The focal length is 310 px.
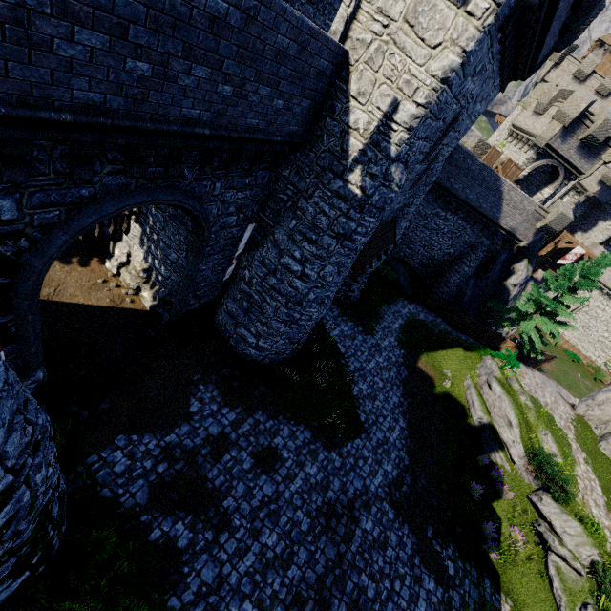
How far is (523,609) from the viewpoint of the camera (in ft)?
38.8

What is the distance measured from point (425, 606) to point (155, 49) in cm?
1638

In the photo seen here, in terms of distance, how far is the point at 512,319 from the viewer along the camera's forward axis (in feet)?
83.1

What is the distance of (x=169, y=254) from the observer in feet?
38.1

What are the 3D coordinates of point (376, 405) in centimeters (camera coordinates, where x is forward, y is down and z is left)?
(1568, 512, -365)

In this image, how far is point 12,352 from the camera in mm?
7594

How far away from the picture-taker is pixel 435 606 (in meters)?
10.4

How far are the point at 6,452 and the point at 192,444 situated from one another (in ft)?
23.0

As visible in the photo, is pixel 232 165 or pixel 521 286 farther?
pixel 521 286

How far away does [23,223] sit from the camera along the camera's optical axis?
5566 millimetres

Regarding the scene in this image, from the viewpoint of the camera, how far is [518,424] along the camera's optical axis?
53.9 feet

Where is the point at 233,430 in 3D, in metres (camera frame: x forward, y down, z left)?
(11.31, 4.61, 2.67)

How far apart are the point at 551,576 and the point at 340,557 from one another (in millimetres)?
9607

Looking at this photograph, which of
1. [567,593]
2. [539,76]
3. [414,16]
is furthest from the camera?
[539,76]

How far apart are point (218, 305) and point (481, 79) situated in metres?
13.0

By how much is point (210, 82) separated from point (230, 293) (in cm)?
880

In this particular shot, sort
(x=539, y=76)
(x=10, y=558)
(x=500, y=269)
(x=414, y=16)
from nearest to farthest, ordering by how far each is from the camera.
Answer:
(x=10, y=558), (x=414, y=16), (x=500, y=269), (x=539, y=76)

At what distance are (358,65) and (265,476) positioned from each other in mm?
13207

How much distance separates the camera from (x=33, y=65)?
12.5 ft

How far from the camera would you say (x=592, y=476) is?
1700 centimetres

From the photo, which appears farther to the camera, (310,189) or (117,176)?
(310,189)

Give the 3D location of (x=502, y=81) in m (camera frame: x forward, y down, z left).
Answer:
(12.01, -8.80, -7.75)

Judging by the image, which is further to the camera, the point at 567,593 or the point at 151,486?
the point at 567,593
